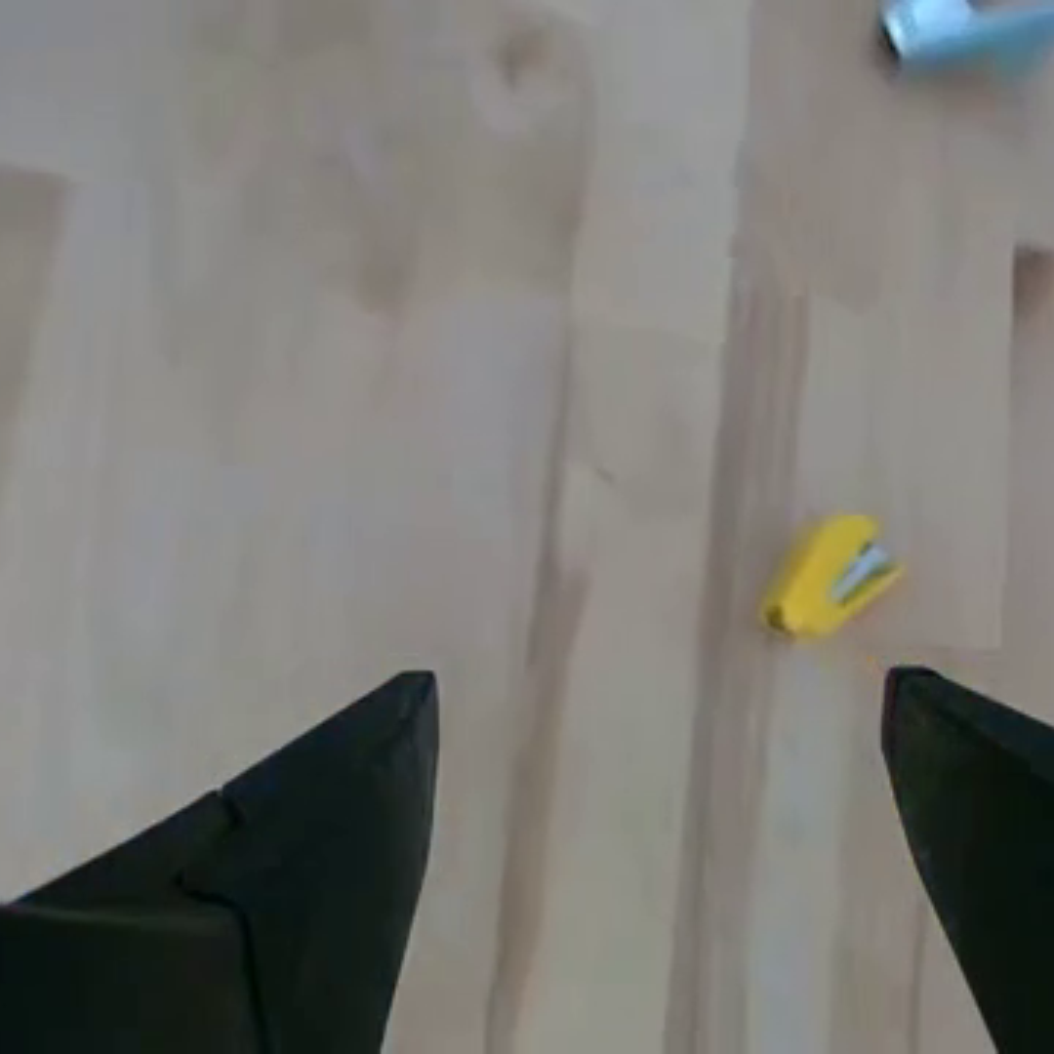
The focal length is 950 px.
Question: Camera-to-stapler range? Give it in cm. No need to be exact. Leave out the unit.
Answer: 26

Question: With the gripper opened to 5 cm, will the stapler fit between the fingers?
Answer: Yes.

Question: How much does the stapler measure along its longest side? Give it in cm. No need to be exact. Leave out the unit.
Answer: 4

